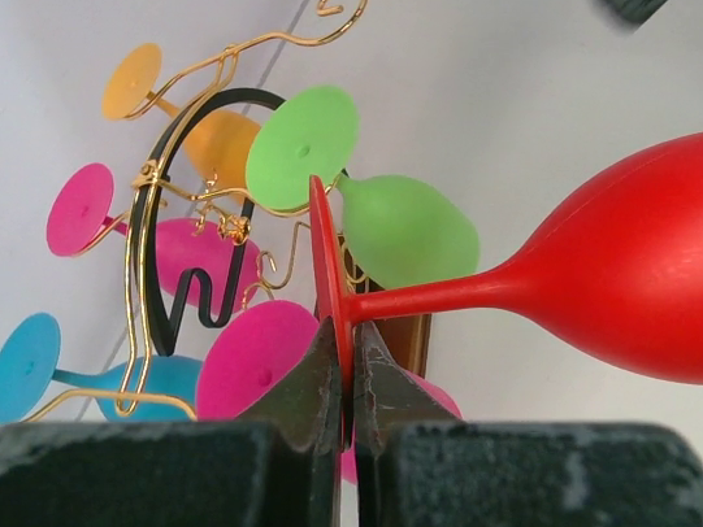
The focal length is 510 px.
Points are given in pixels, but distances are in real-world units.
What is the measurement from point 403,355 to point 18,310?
20.61 inches

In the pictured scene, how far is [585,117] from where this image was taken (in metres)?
0.48

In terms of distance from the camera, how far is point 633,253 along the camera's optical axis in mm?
128

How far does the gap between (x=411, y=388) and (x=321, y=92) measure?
0.22 meters

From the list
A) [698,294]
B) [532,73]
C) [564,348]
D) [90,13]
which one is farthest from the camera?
[90,13]

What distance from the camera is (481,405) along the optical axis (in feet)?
1.46

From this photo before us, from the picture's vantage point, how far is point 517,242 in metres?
0.48

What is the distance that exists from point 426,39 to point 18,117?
19.67 inches

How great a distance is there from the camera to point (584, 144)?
47.5 cm

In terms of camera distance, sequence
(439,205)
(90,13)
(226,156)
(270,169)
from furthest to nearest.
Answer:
1. (90,13)
2. (226,156)
3. (439,205)
4. (270,169)

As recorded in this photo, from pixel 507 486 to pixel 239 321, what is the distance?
0.23 meters

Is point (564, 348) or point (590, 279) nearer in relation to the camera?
point (590, 279)

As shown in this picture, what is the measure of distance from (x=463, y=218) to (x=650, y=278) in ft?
0.79

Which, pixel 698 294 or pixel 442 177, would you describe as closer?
pixel 698 294

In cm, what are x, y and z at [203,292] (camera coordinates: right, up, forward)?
(-10.1, -2.0, 34.6)

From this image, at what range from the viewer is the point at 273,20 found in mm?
794

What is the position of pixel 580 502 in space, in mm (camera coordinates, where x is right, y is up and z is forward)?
(14, -15, 31)

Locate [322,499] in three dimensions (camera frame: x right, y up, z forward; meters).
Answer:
(-0.003, -0.025, 0.053)

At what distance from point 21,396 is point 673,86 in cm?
57.2

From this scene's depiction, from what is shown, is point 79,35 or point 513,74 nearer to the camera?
point 513,74

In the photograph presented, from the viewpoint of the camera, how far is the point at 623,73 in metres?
0.48

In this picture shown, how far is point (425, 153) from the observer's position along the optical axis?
0.57 meters

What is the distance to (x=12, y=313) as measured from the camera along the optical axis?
665mm
